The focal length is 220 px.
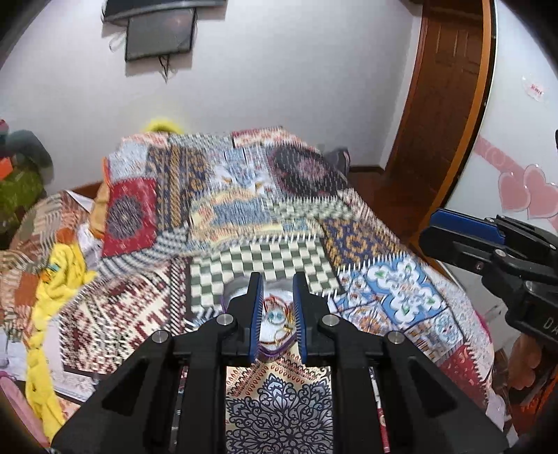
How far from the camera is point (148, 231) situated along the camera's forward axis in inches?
17.14

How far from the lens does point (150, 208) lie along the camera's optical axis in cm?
45.5

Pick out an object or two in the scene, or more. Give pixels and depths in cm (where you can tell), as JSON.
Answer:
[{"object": "patchwork bedspread", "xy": [244, 196], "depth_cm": 48.9}, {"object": "yellow cloth", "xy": [52, 300]}, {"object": "wooden door", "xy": [443, 105], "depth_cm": 117.4}]

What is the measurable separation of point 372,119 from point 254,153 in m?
1.524

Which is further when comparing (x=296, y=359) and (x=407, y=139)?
(x=407, y=139)

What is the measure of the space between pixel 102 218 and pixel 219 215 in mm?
346

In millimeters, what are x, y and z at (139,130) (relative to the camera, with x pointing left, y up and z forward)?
(872, 589, 1025)

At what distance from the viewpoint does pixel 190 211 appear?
0.471 metres

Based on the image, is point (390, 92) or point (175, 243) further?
point (390, 92)

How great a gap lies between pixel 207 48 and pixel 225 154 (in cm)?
84.7

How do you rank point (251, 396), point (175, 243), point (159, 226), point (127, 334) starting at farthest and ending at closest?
point (159, 226) > point (175, 243) > point (127, 334) > point (251, 396)

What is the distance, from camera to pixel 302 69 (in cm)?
117.3

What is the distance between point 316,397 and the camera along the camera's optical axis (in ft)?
0.527

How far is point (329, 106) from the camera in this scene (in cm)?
144.1

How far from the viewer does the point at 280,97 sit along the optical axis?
1.278 meters

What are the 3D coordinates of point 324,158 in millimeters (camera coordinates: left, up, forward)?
(-167, 248, 763)

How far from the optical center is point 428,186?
152.8 centimetres

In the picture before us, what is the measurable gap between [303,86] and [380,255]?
137.6 cm
